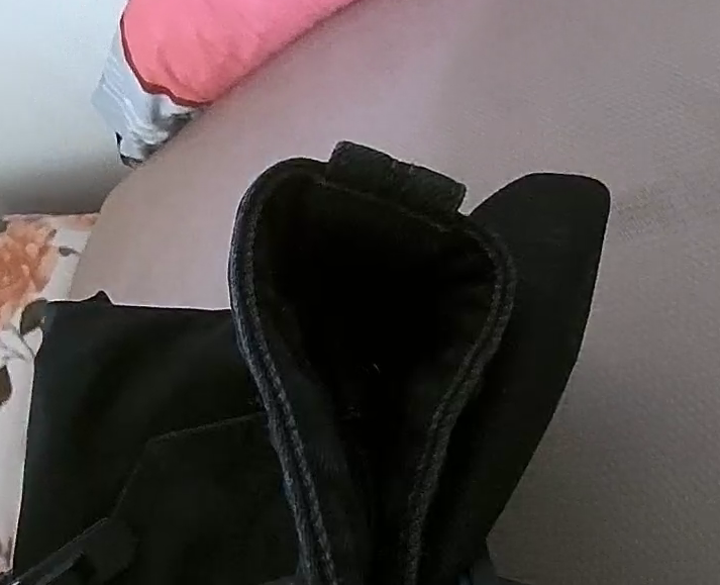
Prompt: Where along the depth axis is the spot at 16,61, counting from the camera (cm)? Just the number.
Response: 63.5

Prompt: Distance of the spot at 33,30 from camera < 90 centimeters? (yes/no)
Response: Yes.

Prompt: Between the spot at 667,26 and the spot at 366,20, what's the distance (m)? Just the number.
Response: 0.242

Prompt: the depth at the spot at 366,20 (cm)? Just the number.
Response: 41.7

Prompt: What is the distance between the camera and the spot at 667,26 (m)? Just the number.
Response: 0.225

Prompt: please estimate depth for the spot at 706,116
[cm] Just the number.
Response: 19.7

